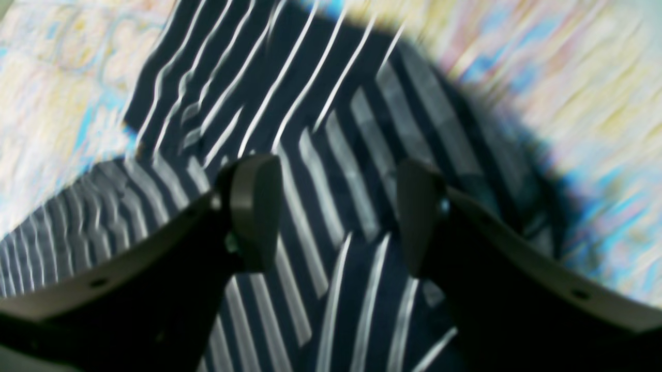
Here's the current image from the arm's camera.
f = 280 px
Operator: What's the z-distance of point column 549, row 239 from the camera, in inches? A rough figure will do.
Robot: ~7 in
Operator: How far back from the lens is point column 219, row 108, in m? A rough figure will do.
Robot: ~0.26 m
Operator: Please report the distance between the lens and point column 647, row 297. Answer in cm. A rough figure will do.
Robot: ~18 cm
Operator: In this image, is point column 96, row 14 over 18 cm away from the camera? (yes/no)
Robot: yes
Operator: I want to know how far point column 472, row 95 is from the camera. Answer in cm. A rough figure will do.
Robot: ~21 cm
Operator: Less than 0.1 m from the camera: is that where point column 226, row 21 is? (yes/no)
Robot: no
